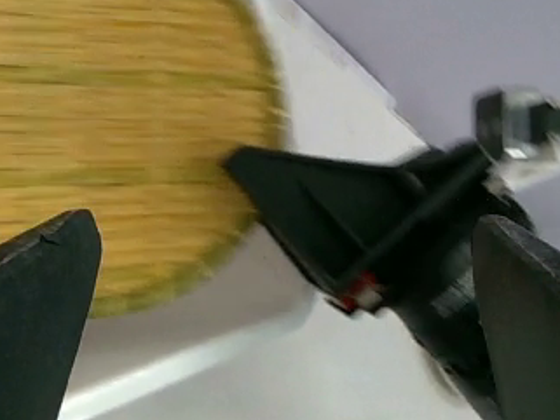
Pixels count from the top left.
From the camera, pixel (557, 210) is more distant than pixel (189, 338) by 73.3 cm.
The actual distance between pixel (403, 368) and pixel (557, 210) is close to 46.4 cm.
Measured from the camera, pixel (426, 398) is 77.0 cm away.
The difference in camera distance, pixel (480, 16) minus pixel (297, 406), is 9.6 cm.
